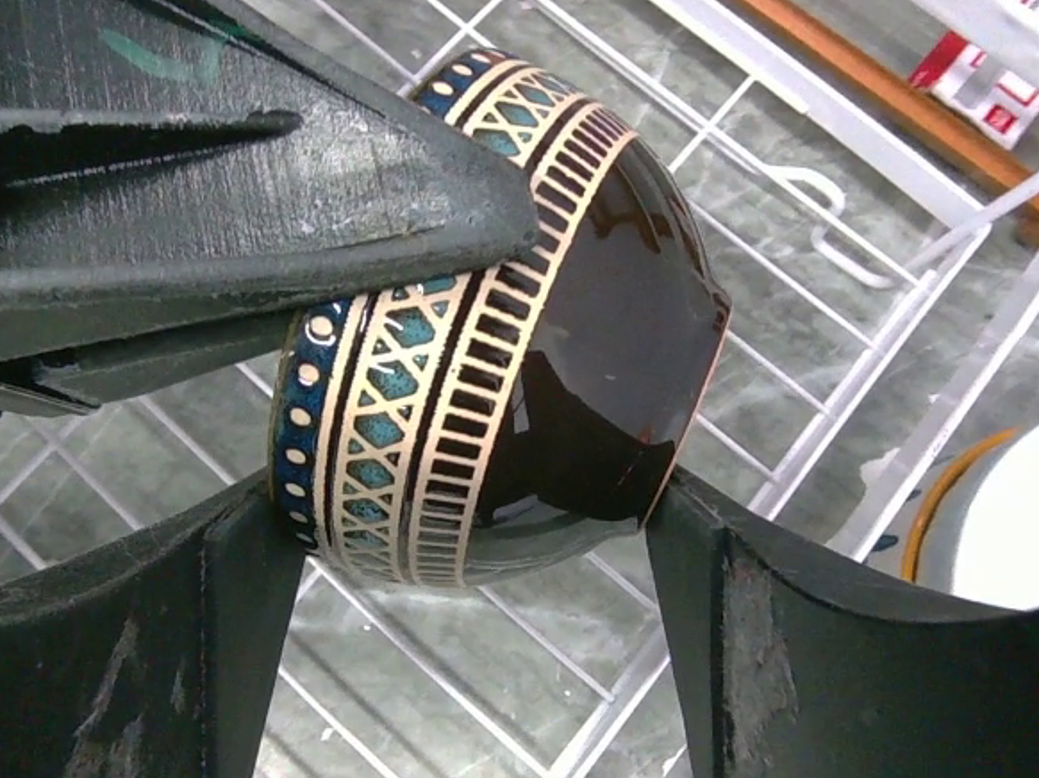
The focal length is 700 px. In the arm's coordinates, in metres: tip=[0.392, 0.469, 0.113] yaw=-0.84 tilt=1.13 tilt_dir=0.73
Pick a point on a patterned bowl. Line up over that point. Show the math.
Patterned bowl: at (477, 425)
Where the gripper would land: (489, 468)
Error right in the picture ~ -0.001 m
Error up in the picture ~ 0.000 m
Picture right, in the arm's axes = (cos(yaw), sin(yaw)) = (cos(-0.84), sin(-0.84)) = (0.667, -0.745)
Picture up, in the arm's axes = (-sin(yaw), cos(yaw)) = (0.745, 0.667)
Move = error right * picture right + error up * picture up = -0.001 * (0.667, -0.745) + 0.000 * (0.745, 0.667) = (-0.001, 0.001) m
Target = tip + move = (0.392, 0.469) + (-0.001, 0.001) = (0.391, 0.470) m
Length of the move = sqrt((-0.001)**2 + 0.001**2) = 0.001 m
Lined up before moving (within 0.02 m)? 0.001 < 0.02, so yes
